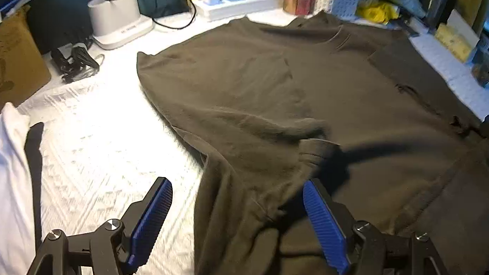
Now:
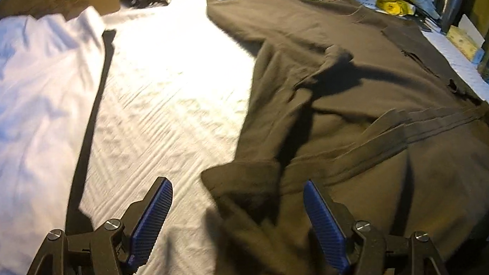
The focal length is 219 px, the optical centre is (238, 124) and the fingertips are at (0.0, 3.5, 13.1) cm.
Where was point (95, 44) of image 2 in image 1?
[19, 162]
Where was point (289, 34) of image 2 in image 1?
[249, 106]
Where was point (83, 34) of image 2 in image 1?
[7, 146]
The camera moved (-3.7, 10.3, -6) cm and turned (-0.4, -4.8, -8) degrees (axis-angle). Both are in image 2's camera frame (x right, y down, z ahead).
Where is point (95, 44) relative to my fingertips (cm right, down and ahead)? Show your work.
Same point in image 1: (19, 162)
Lens distortion: too large to triangulate
Depth ≈ 20.8 cm
Right of the camera ≈ -17.1 cm
Down from the camera ≈ -9.5 cm
From the fingertips = (right, down, depth) − fingertips = (-17.1, -9.5, 20.8) − (0.0, 3.5, 13.1) = (-17.1, -13.0, 7.7) cm
Between the fingers? no
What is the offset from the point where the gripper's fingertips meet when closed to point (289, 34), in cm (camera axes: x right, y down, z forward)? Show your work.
Same point in image 1: (249, 106)
Lens distortion: too large to triangulate
Depth ≈ 23.6 cm
Right of the camera ≈ 6.0 cm
Down from the camera ≈ -10.5 cm
From the fingertips = (right, down, depth) − fingertips = (6.0, -10.5, 23.6) − (0.0, 3.5, 13.1) = (6.0, -14.0, 10.5) cm
Between the fingers? no
